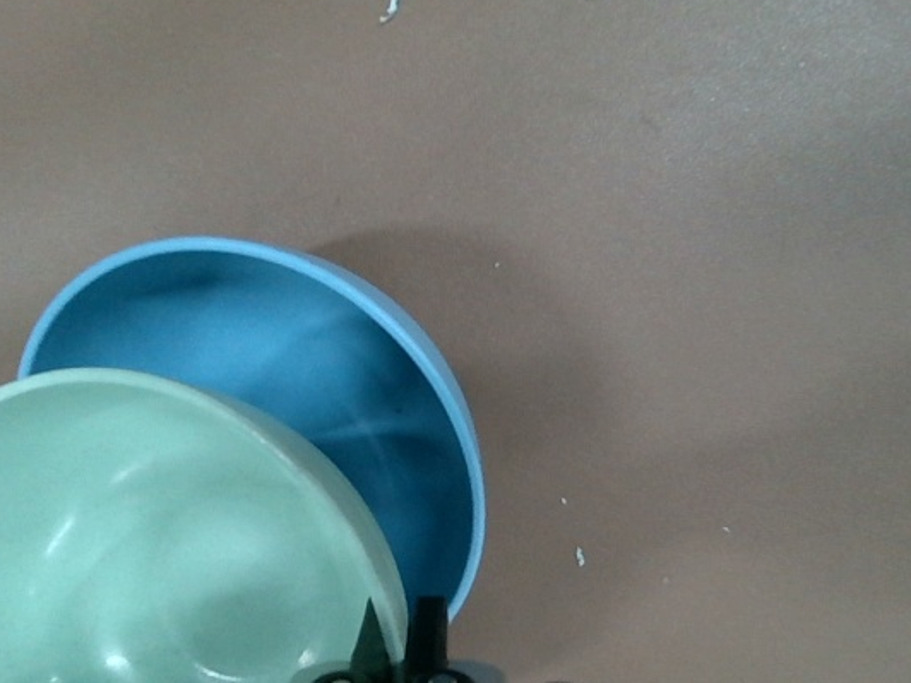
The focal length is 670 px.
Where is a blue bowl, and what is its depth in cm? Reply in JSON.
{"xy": [278, 329], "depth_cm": 20.6}
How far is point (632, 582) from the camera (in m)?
0.220
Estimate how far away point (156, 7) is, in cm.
20.7
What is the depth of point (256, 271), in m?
0.189
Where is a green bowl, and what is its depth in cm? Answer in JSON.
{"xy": [125, 543], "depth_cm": 18.2}
